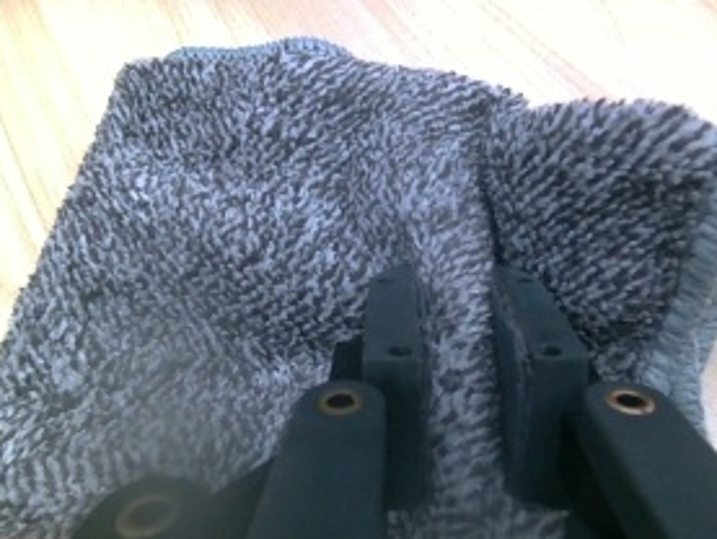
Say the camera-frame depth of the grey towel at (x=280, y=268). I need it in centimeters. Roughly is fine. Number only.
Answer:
10
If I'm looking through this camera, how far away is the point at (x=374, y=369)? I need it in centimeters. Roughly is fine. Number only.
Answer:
7
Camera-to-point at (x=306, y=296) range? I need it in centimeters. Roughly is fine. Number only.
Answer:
10
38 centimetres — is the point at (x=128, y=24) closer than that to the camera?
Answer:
yep
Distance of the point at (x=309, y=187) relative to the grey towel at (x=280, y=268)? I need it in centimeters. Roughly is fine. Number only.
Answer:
2
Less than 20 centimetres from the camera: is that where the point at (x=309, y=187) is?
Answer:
yep
